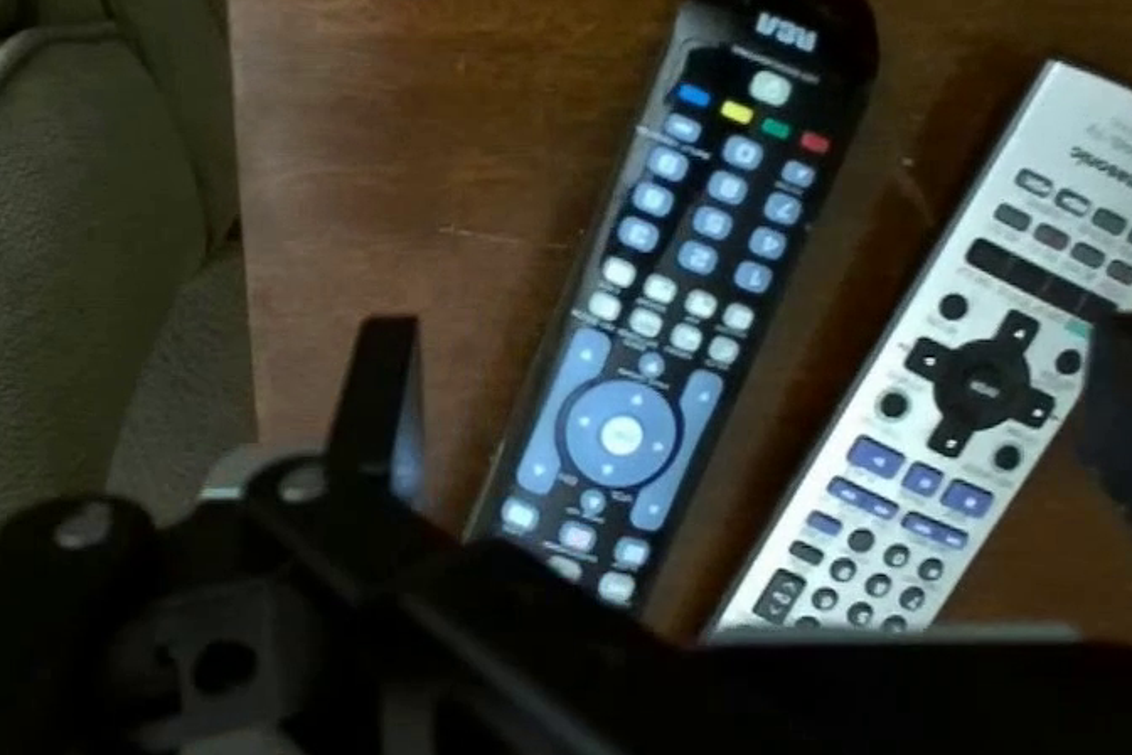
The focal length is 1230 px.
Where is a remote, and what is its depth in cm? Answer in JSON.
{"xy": [1099, 176], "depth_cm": 28.4}
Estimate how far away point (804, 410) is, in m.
0.321
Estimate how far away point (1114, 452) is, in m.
0.152
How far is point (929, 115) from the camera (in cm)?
30.7
